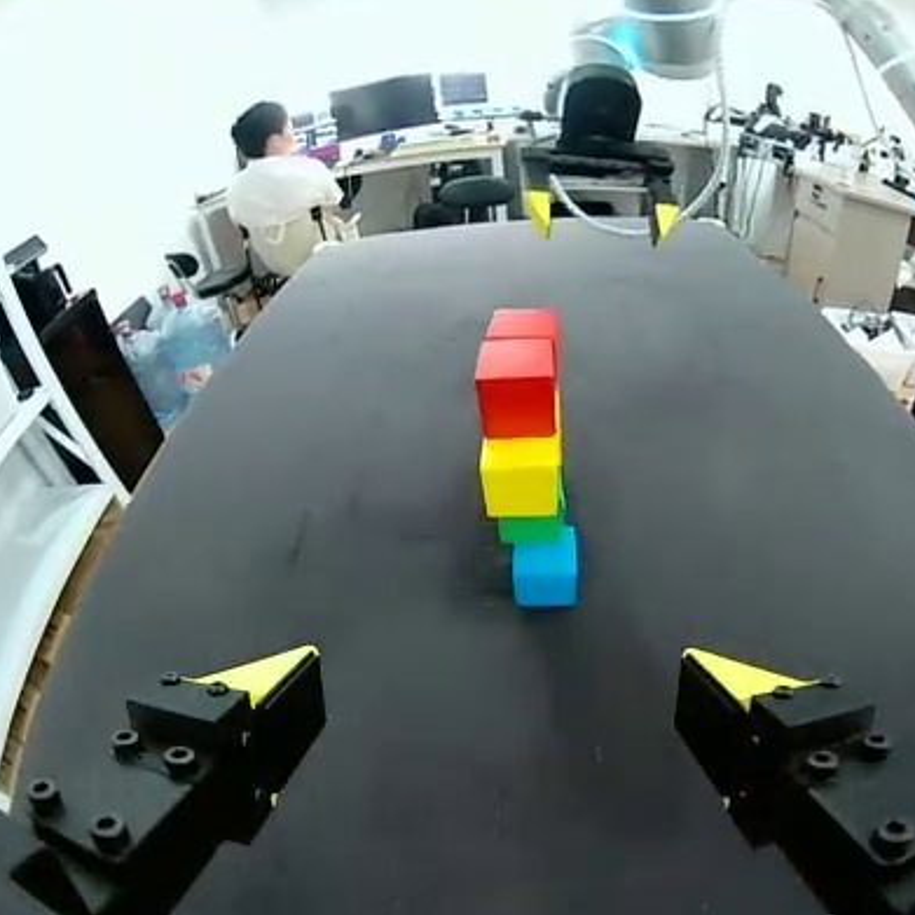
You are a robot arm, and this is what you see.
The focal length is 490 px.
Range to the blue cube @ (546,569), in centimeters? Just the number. 22.6
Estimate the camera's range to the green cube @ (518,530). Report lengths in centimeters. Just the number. 22.4
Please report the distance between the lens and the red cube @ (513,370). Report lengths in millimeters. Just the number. 186
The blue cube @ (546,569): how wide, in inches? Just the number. 1.2
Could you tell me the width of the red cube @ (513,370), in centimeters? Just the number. 3.1
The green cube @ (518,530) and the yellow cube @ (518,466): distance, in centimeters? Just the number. 4.3
